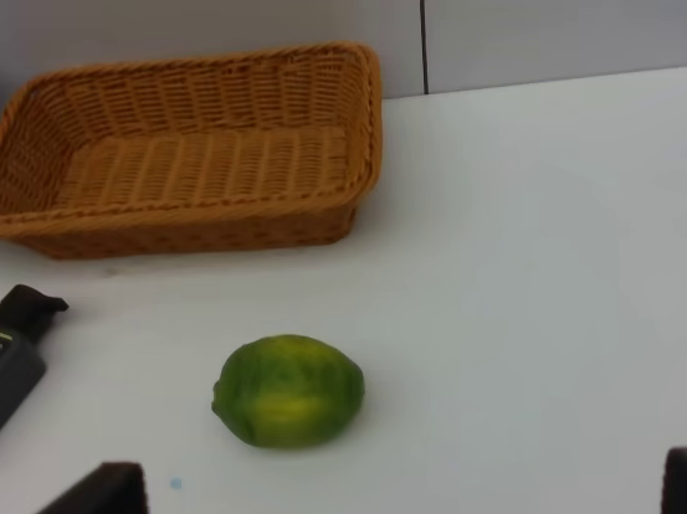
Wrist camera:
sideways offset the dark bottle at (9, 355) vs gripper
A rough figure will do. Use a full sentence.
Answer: The off-center distance of the dark bottle at (9, 355) from the gripper centerline is 22 cm left.
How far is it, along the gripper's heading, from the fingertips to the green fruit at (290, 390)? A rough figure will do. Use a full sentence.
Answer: The axial distance from the jaws to the green fruit at (290, 390) is 25 cm.
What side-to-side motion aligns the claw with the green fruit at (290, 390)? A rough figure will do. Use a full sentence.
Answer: In the left-right direction, the green fruit at (290, 390) is displaced from the claw by 4 cm left.
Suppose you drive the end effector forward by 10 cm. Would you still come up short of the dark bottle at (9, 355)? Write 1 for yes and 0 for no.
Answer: 1
